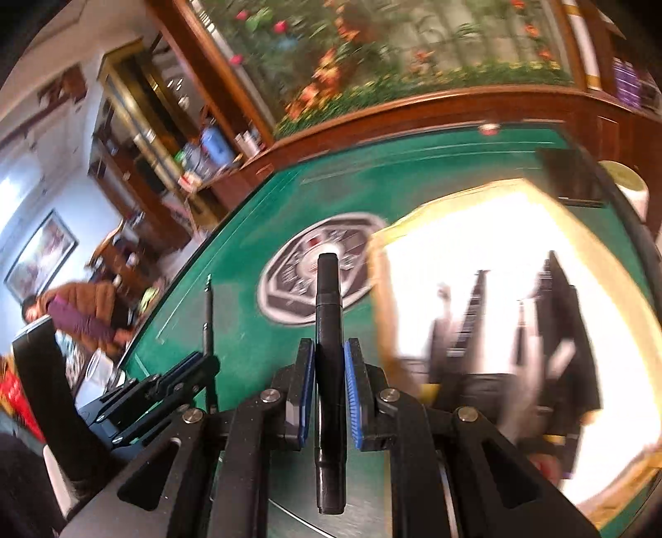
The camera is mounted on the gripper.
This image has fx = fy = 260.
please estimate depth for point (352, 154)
57.3 centimeters
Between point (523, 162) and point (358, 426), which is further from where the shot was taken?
point (523, 162)
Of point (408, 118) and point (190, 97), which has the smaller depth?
point (408, 118)
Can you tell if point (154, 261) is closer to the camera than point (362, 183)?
nope
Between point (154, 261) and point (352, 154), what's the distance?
404.5 centimeters
